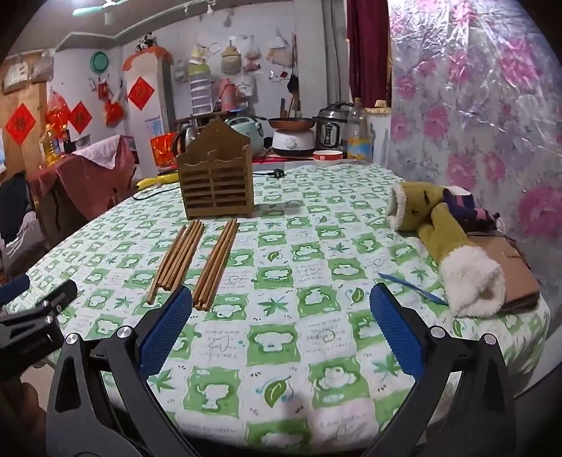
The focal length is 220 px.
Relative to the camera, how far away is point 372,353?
0.153 meters

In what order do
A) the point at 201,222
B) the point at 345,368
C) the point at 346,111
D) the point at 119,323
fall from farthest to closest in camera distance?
the point at 346,111
the point at 201,222
the point at 119,323
the point at 345,368

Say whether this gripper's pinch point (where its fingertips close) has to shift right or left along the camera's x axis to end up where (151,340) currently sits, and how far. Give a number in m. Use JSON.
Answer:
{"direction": "left", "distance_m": 0.048}

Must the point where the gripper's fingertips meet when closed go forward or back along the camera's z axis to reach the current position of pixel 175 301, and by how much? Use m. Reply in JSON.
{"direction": "back", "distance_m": 0.044}

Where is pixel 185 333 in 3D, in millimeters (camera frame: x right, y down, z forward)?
(-98, 110, 185)

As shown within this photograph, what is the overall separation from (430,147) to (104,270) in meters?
0.865

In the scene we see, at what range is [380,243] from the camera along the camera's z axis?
314mm

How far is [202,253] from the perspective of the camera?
32.8 centimetres

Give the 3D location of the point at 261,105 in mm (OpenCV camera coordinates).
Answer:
(-236, -1438, 2314)

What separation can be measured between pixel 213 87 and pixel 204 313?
270.6 cm

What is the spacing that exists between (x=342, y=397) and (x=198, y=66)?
2.961 m

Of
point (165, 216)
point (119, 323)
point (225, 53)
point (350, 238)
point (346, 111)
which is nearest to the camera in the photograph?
point (119, 323)

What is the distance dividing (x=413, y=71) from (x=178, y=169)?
740 millimetres

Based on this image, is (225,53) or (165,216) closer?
(165,216)

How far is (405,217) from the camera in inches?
11.46

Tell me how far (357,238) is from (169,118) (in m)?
2.805

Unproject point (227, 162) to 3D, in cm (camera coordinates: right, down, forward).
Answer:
(-9.9, -11.4, 37.5)

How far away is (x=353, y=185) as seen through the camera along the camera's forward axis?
1.949ft

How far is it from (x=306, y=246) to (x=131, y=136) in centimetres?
292.2

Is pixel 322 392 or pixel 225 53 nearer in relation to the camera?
pixel 322 392

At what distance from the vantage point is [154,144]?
1925 mm

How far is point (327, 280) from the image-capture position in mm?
253

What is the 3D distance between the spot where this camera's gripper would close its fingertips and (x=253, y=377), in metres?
0.091

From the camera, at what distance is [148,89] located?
5.980 ft

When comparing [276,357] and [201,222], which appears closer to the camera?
[276,357]

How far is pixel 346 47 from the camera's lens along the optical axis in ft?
5.780

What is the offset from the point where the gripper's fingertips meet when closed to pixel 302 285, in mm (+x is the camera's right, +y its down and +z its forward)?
(24, 35, 121)
